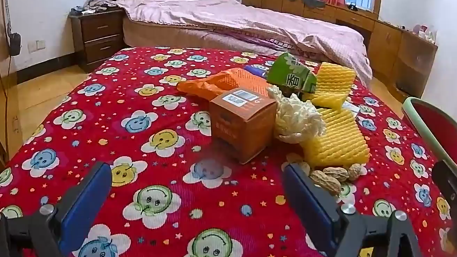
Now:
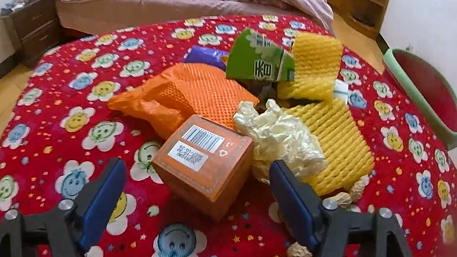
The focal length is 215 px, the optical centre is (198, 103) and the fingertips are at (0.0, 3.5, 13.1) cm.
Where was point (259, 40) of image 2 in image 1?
[293, 61]
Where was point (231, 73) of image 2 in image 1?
[270, 80]
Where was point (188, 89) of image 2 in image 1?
[239, 80]
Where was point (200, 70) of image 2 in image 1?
[249, 74]
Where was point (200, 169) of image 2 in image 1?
[241, 106]
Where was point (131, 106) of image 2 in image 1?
[196, 86]
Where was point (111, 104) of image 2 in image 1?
[179, 85]
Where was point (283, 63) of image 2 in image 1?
[308, 79]
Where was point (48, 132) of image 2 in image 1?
[122, 92]
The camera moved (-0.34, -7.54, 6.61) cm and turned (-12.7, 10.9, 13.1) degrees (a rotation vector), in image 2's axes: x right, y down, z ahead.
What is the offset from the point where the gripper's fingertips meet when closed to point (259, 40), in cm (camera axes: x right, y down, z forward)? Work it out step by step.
Match in image 1: (293, 61)
Lens distortion: too large to triangulate
Depth ≈ 18.9 cm
Right of the camera ≈ 5.8 cm
Down from the camera ≈ -5.9 cm
Offset = (right, down, depth) − fingertips = (5.8, -5.9, 18.9) − (0.0, 3.5, 13.1) = (5.8, -9.4, 5.8) cm
Between the fingers? no
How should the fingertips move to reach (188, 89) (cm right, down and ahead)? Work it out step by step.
Match in image 1: (239, 80)
Lens distortion: small
With the camera's turn undone = (239, 80) rotated by (12.7, -10.9, -13.1) degrees = (187, 26)
Parallax in y = 26 − 89 = -63 px
Pixels from centre = 26 − 103 = -77 px
Depth = (focal length × move down − pixels from centre × move ahead) ÷ parallax = (215 × (-7.54) − (-77) × 6.61) ÷ (-63) = (-1621.1 − (-508.97)) ÷ (-63) = -1112.13 ÷ (-63) = 17.7 cm
Right of the camera = (x − centre x) × depth ÷ focal length = (188 − 198) × 17.7 ÷ 215 = -0.8 cm
Down from the camera = (y − centre y) × depth ÷ focal length = (89 − 103) × 17.7 ÷ 215 = -1.2 cm
Offset = (right, down, depth) − fingertips = (-0.8, -1.2, 17.7) − (0.0, 3.5, 13.1) = (-0.8, -4.7, 4.6) cm
Between the fingers? no
